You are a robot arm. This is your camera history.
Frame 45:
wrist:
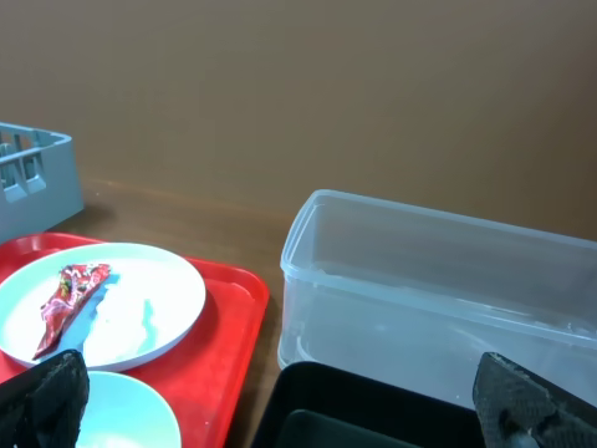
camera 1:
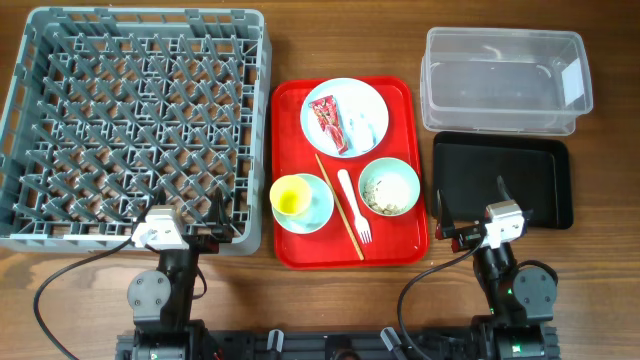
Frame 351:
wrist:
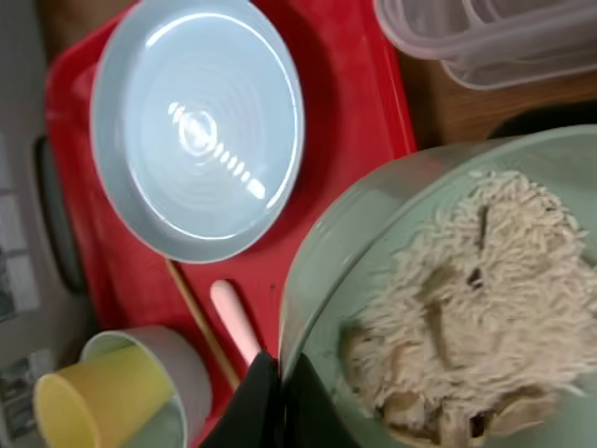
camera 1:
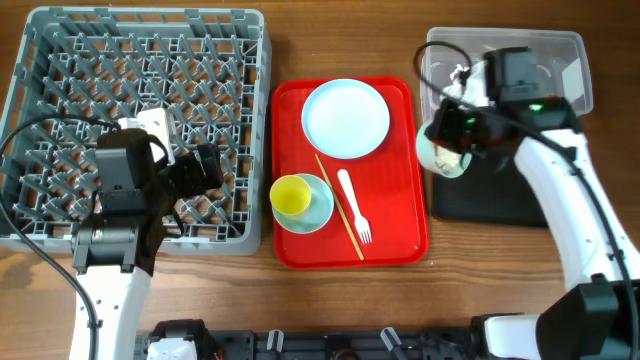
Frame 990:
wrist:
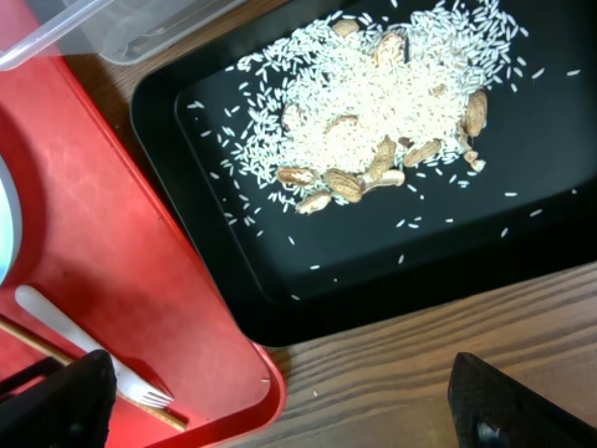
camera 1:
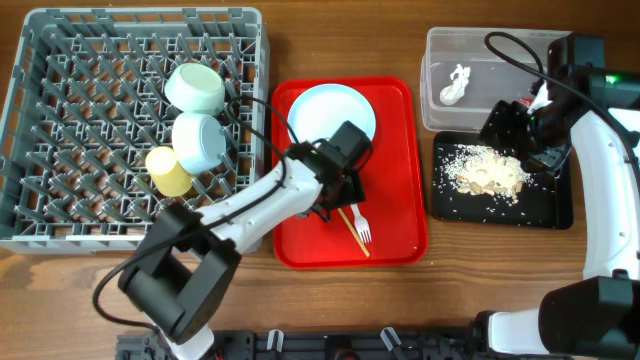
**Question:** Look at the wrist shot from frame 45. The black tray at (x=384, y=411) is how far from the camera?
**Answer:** 292 mm

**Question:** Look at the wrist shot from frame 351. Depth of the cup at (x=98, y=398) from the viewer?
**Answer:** 273 mm

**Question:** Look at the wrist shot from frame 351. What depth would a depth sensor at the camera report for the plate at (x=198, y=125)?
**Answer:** 284 mm

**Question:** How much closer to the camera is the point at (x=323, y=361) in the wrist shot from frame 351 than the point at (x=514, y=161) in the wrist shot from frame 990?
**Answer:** 118 mm

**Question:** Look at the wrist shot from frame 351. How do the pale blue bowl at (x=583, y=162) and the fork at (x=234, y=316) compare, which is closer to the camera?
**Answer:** the pale blue bowl

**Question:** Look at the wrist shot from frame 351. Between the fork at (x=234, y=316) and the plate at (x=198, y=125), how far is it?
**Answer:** 140 mm

